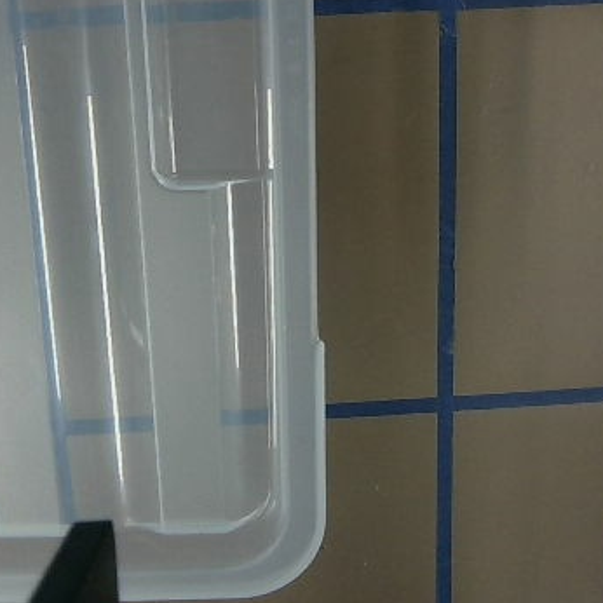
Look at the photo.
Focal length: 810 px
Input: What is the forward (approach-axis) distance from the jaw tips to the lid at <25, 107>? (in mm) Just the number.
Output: 296
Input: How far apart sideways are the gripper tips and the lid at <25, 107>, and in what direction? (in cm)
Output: 16.2 to the left
